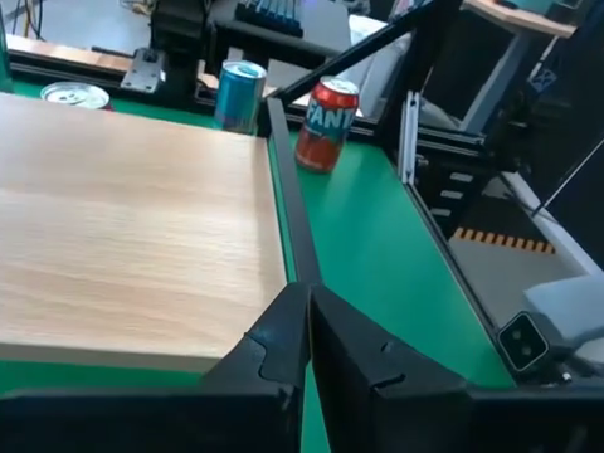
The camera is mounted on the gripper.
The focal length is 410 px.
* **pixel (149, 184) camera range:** 23.2 centimeters
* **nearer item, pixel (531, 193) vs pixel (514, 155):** pixel (514, 155)
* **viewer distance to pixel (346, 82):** 56.8 centimeters
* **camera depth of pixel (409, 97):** 67.8 centimeters
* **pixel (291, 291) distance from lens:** 10.0 centimeters
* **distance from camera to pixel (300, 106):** 70.4 centimeters
